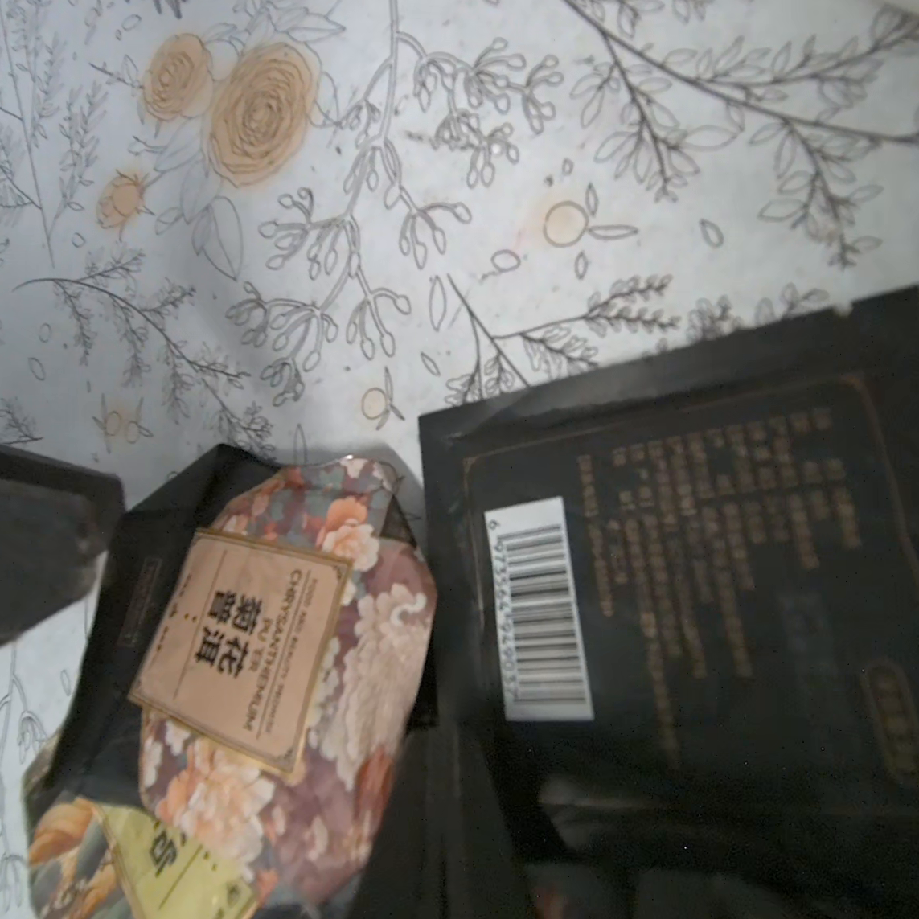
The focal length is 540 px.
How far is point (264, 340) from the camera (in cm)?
14.1
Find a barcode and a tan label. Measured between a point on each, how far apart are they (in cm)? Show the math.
Barcode: pixel (546, 689), depth ≈ 9.5 cm
Tan label: pixel (230, 669), depth ≈ 10.9 cm
Offset in the image plane ≈ 6.1 cm
Depth offset = 10.9 - 9.5 = 1.4 cm
Distance = √(offset in the image plane² + depth offset²) = √(6.1² + 1.4²) = 6.3 cm
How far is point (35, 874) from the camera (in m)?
0.121
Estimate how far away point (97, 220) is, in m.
0.175
